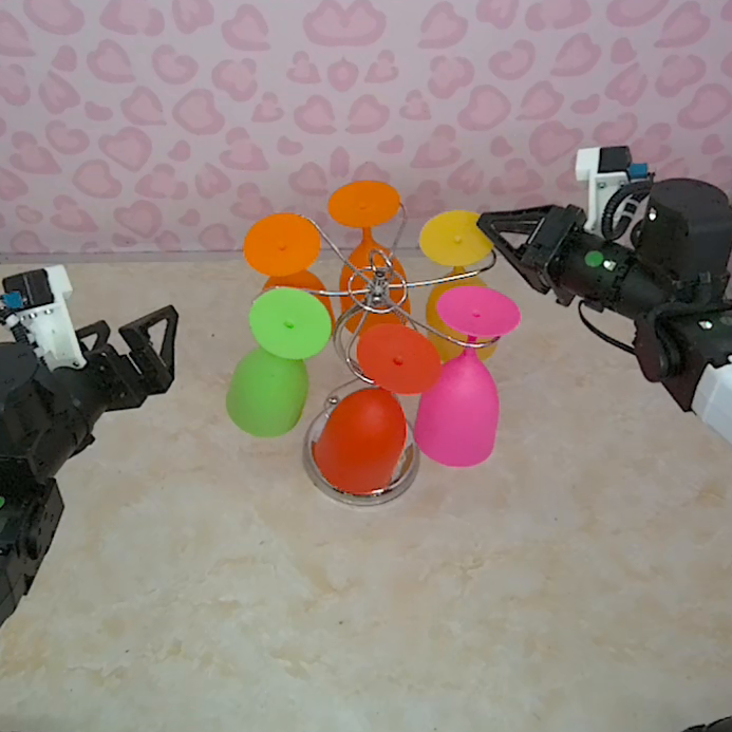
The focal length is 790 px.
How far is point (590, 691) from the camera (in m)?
0.830
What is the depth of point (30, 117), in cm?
107.1
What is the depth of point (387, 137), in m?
1.105
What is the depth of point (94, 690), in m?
0.831
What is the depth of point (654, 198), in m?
0.622
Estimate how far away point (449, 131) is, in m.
1.099
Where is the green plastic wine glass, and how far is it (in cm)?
(288, 326), 71.2 cm
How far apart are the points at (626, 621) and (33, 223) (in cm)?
97.1
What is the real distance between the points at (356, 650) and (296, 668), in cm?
6.8
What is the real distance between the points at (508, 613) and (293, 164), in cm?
65.4
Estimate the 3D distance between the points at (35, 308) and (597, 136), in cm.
82.2
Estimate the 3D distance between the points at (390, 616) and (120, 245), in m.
0.698
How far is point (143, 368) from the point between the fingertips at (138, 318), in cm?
9.7
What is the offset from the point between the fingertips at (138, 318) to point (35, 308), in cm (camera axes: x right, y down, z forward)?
-6.2, -0.7, -11.8
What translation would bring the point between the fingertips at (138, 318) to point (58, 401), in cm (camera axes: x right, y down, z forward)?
-4.2, 7.0, -12.0
